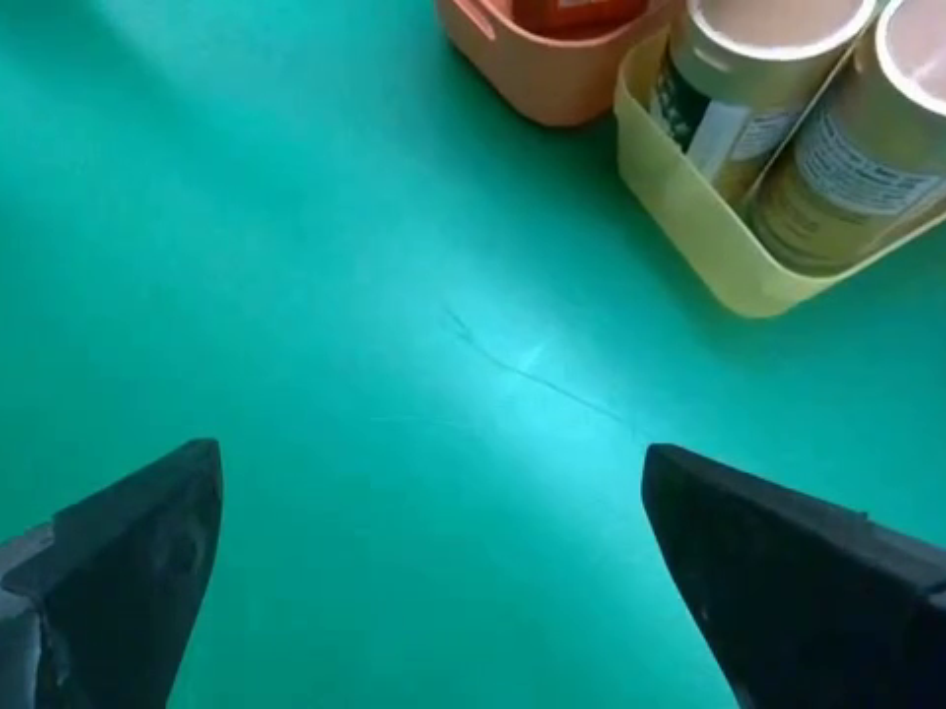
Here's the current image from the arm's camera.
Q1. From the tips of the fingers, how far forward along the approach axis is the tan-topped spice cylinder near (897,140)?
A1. Roughly 123 millimeters ahead of the tips.

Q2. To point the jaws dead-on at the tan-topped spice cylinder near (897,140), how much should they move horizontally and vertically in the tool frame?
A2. Shift 158 millimeters right and 49 millimeters up.

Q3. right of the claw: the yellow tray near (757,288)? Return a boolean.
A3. True

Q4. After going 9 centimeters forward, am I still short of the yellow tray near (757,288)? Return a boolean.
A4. True

